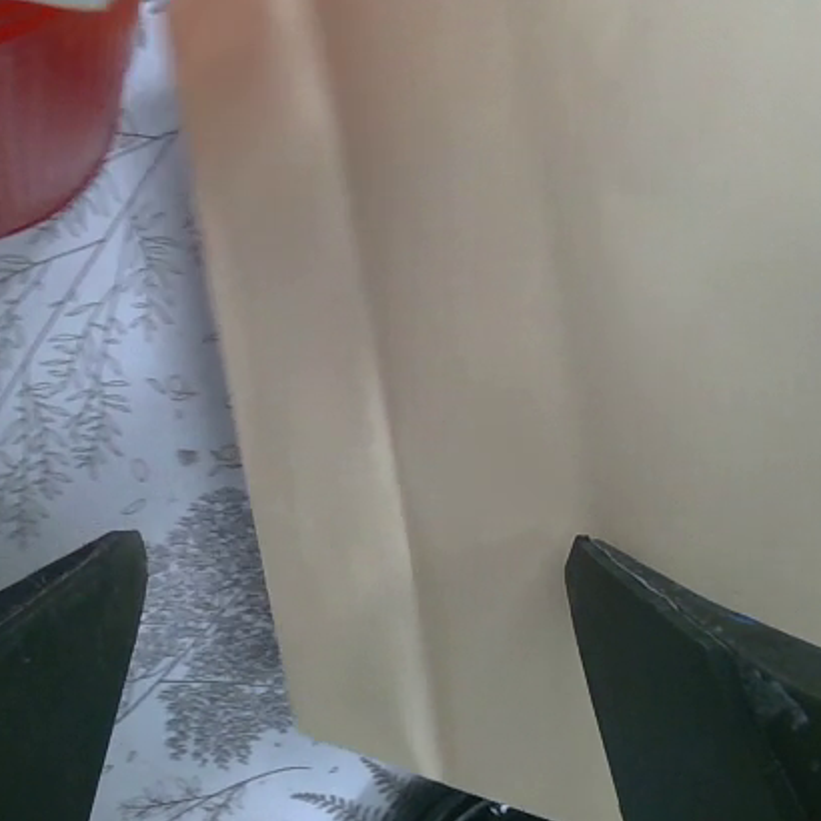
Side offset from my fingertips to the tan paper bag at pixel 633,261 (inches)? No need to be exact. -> The arm's lateral step to align the jaws with the tan paper bag at pixel 633,261 is 2 in right.
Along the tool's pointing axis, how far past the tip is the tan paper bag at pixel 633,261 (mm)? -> Only counting the approach direction, the tan paper bag at pixel 633,261 is forward of the fingertip plane by 31 mm.
